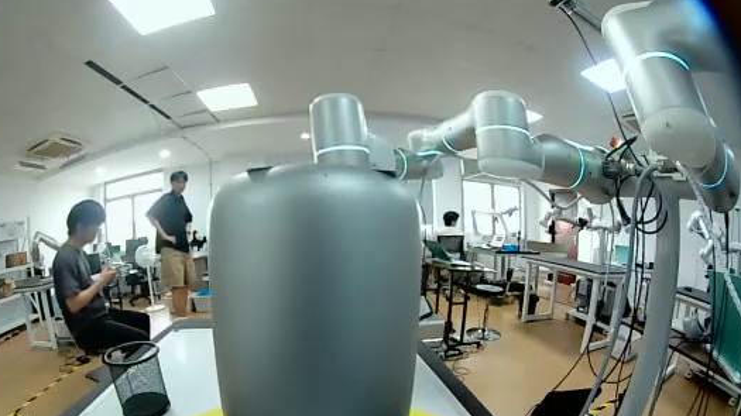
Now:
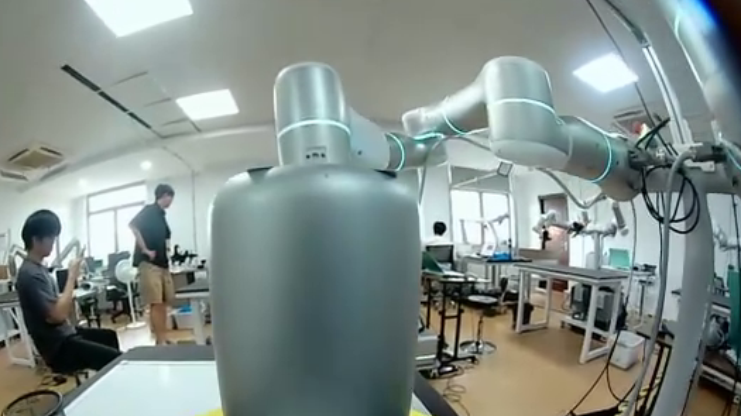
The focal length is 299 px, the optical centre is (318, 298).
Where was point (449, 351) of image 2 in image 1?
[456, 336]
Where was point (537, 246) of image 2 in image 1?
[545, 239]
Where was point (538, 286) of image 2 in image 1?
[546, 279]
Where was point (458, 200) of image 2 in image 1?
[469, 191]
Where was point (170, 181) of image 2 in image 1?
[186, 168]
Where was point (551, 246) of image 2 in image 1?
[560, 239]
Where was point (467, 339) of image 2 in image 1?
[474, 325]
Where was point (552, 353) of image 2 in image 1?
[556, 342]
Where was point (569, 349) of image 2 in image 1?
[572, 339]
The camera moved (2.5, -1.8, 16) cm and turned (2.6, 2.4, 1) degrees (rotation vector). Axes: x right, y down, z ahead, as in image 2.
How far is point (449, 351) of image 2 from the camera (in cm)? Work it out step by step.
In image 1: (456, 336)
Lens distortion: too large to triangulate
Depth ≈ 242.2 cm
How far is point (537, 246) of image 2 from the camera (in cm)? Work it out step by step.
In image 1: (545, 239)
Lens distortion: too large to triangulate
Depth ≈ 462.9 cm
